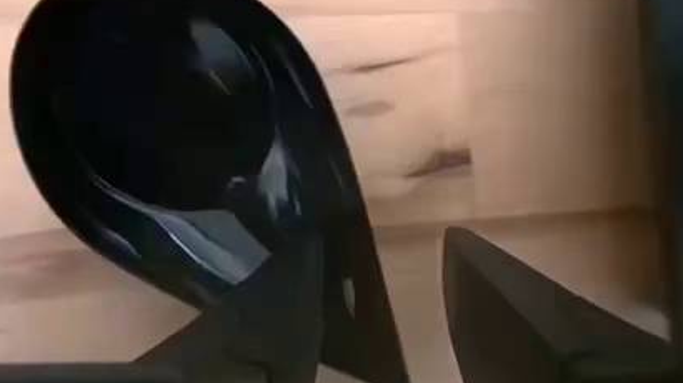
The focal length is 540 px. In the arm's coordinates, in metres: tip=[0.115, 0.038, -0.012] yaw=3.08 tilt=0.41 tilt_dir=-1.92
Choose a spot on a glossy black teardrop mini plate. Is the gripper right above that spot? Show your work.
Glossy black teardrop mini plate: pixel (157, 105)
Going straight down, the gripper lands at: (385, 248)
Error right in the image ≈ -0.046 m
Error up in the image ≈ 0.028 m
Image right, in the arm's axes = (cos(yaw), sin(yaw)) = (cos(3.08), sin(3.08)) = (-0.998, 0.062)
Image up, in the arm's axes = (-sin(yaw), cos(yaw)) = (-0.062, -0.998)
Move = error right * image right + error up * image up = -0.046 * (-0.998, 0.062) + 0.028 * (-0.062, -0.998) = (0.044, -0.031) m
Goal = tip + move = (0.115, 0.038) + (0.044, -0.031) = (0.159, 0.007) m
Distance to move = sqrt(0.044^2 + (-0.031)^2) = 0.054 m
Lined up (within 0.02 m)? 0.054 >= 0.02, so no
